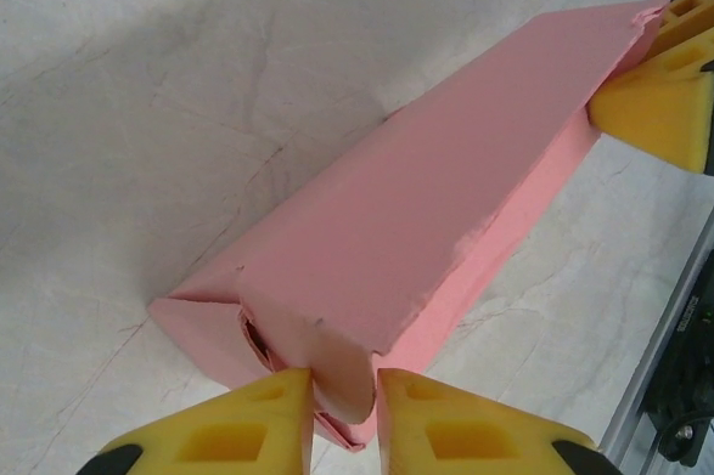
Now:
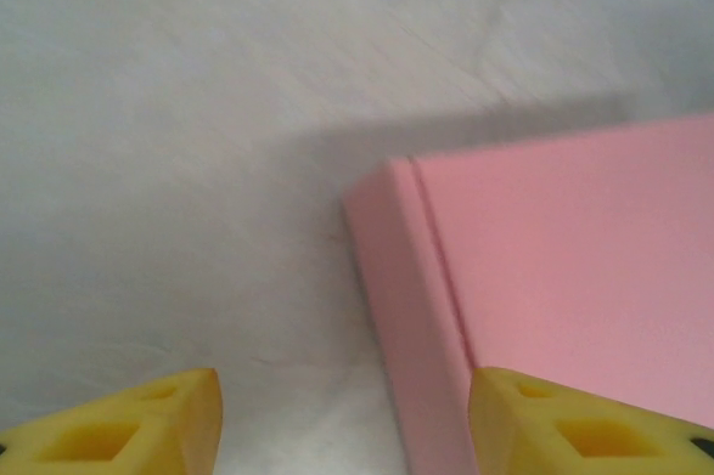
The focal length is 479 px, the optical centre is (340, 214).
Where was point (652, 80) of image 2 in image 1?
[414, 87]
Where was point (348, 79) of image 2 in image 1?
[123, 173]
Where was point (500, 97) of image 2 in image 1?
[275, 145]
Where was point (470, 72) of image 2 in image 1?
[243, 129]
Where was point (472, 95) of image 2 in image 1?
[248, 151]
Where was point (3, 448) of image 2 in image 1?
on the gripper
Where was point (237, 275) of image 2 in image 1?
[53, 387]
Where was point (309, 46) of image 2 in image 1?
[75, 151]
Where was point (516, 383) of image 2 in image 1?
on the gripper
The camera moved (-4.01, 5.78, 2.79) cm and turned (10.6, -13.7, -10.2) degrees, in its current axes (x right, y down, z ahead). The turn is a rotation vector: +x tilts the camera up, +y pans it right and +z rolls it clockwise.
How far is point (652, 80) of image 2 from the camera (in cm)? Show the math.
Same point in image 1: (414, 87)
Lens distortion: small
Corrected for the turn = (414, 87) rotated by (-10.6, 13.7, 10.2) degrees = (549, 199)
Parallax in y = 199 - 80 = 119 px
Pixels from centre = 199 - 214 = -15 px
Depth = (focal length * move down - pixels from centre * move ahead) / parallax = (479 * 5.78 - (-15) * 2.79) / 119 = (2768.62 - (-41.85)) / 119 = 2810.47 / 119 = 23.6 cm
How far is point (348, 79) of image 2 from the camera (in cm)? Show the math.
Same point in image 1: (123, 173)
Lens distortion: small
Corrected for the turn = (123, 173) rotated by (-10.6, 13.7, 10.2) degrees = (252, 236)
Parallax in y = 236 - 79 = 157 px
Pixels from centre = 236 - 214 = 22 px
Depth = (focal length * move down - pixels from centre * move ahead) / parallax = (479 * 5.78 - 22 * 2.79) / 157 = (2768.62 - 61.38) / 157 = 2707.24 / 157 = 17.2 cm
